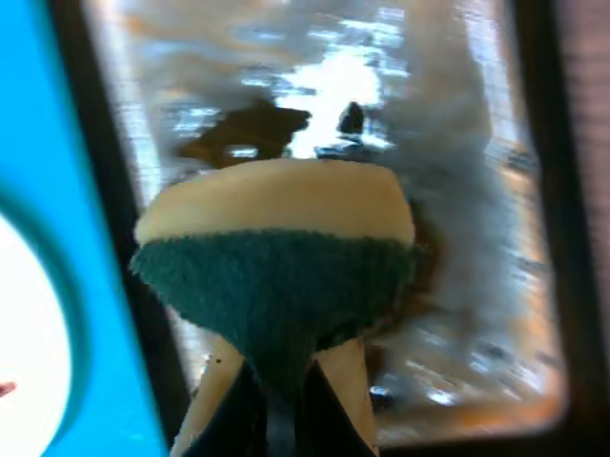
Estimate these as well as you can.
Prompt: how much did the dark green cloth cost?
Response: can't tell from a photo

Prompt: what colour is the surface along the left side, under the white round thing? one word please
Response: blue

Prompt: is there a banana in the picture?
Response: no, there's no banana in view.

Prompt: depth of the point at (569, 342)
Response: 19.5cm

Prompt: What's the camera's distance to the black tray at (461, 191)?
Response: 18.8cm

